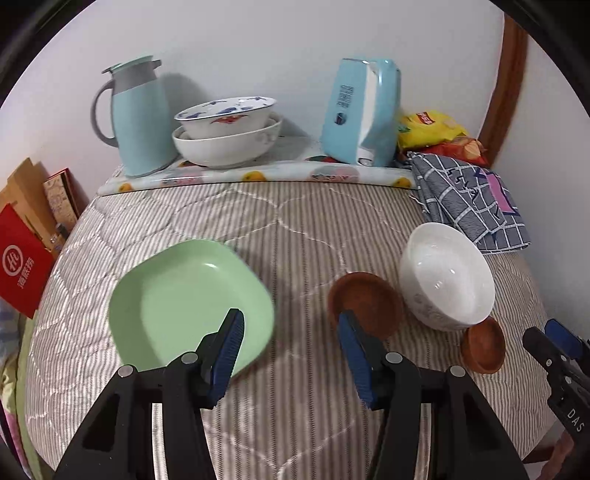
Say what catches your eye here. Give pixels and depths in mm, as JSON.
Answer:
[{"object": "teal jug", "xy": [136, 115], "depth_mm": 269}, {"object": "green square plate", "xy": [184, 303], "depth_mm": 205}, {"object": "white bowl", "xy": [448, 275], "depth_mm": 224}, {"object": "blue kettle", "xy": [363, 111], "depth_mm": 291}]

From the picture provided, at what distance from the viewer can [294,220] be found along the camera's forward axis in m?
0.294

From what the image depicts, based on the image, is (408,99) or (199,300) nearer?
(199,300)

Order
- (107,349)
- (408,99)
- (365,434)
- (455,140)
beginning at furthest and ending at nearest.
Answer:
1. (408,99)
2. (455,140)
3. (107,349)
4. (365,434)

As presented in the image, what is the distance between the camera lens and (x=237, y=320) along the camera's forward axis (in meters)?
0.105

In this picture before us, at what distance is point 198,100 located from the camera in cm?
37.5

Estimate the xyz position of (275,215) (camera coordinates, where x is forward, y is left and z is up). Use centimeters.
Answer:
(29.9, 2.1, 5.5)

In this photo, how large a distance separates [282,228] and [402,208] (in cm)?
19.6

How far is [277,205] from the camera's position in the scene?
31.2 cm

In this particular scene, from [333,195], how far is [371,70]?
217mm

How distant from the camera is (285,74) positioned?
0.352m

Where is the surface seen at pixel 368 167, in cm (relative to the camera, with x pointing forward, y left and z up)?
(33.4, -12.6, 14.6)

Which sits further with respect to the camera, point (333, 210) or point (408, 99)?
point (408, 99)

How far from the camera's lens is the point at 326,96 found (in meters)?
0.393

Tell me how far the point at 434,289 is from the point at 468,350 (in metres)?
0.086

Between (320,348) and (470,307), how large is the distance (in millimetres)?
171

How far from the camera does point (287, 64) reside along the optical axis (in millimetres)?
335

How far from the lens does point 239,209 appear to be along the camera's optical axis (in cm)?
30.4
